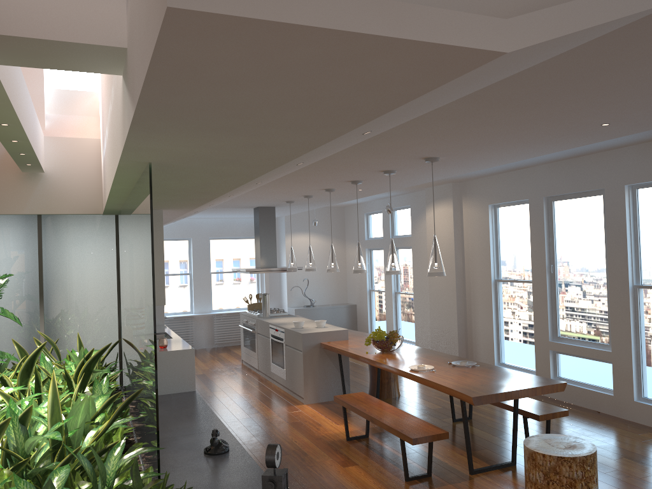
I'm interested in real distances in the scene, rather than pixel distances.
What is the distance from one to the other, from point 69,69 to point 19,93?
5.53 ft

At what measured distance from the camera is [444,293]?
8.25 metres

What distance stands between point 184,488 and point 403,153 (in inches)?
119

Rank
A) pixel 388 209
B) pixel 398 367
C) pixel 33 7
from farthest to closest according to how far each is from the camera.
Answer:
pixel 388 209, pixel 398 367, pixel 33 7

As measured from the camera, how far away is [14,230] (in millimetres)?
5884

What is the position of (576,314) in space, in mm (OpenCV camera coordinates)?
(2783, 775, 6273)

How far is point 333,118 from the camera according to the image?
85.0 inches

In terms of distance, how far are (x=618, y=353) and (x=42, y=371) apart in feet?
17.9

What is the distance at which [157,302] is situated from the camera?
19.0ft

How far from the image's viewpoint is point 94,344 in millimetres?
6148

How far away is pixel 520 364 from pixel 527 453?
3.48 metres

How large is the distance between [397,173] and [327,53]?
4194 mm

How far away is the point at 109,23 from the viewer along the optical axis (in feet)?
7.11

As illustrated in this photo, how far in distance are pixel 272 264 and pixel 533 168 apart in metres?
4.09

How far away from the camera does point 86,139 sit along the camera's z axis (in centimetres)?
610

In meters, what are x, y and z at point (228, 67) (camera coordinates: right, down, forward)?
(-0.27, -0.48, 1.54)

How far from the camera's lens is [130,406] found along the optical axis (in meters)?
4.84

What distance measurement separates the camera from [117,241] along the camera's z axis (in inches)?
247

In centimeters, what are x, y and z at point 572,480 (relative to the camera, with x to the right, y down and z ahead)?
(157, 151, 361)

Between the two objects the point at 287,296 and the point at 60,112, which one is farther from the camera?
the point at 287,296

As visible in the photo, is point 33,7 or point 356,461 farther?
point 356,461

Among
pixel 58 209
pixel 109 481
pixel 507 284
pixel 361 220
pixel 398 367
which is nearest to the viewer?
pixel 109 481

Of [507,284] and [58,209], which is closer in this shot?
[58,209]
